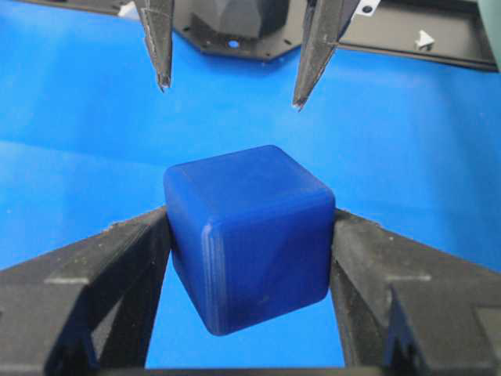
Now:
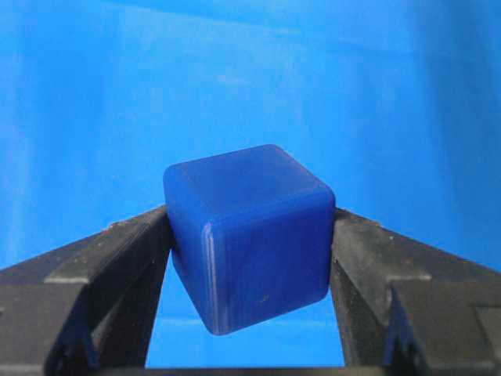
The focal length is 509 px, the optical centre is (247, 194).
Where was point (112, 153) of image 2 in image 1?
hidden
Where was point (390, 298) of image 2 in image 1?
on the gripper
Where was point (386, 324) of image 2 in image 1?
on the gripper
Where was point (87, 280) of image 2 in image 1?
on the gripper
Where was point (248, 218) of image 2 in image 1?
moved
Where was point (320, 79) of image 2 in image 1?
hidden
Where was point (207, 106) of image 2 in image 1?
hidden
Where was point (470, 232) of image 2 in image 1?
out of view
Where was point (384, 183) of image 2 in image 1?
hidden
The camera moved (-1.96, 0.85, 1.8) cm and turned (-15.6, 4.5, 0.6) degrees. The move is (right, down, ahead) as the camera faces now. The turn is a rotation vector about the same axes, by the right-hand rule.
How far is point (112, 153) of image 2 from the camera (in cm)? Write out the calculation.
In image 1: hidden, so can't triangulate
Estimated depth: about 42.0 cm
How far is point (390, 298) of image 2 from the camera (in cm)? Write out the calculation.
In image 1: it moves with the camera, so can't triangulate
Estimated depth: about 9.3 cm
